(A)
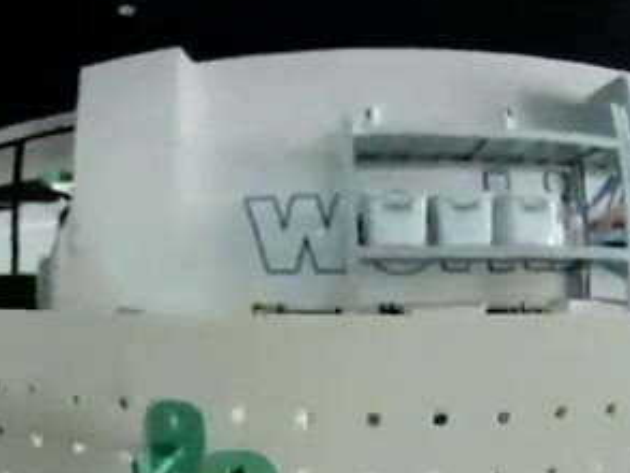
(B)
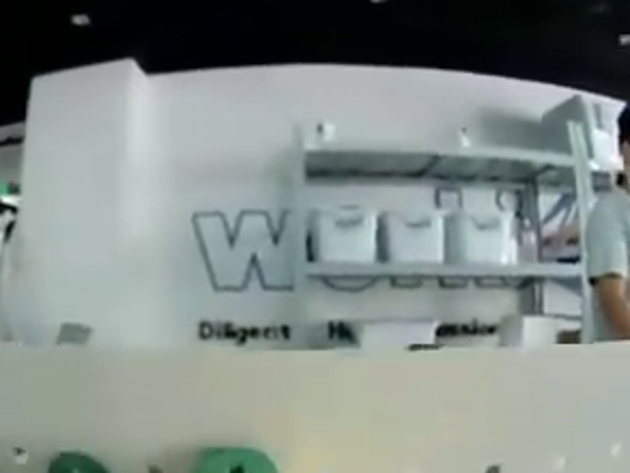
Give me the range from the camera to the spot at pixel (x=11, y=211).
Approx. 3.01 m
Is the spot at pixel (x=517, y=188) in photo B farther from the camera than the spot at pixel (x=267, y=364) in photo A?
Yes
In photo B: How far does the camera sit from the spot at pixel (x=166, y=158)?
Approx. 2.66 m
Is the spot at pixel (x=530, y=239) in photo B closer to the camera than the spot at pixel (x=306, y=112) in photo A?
Yes
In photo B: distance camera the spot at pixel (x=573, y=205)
Approx. 2.56 m
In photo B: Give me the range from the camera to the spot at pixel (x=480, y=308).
Approx. 2.61 m
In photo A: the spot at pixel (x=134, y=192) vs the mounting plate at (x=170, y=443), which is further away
The spot at pixel (x=134, y=192)
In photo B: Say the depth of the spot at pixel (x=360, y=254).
Approx. 2.00 m
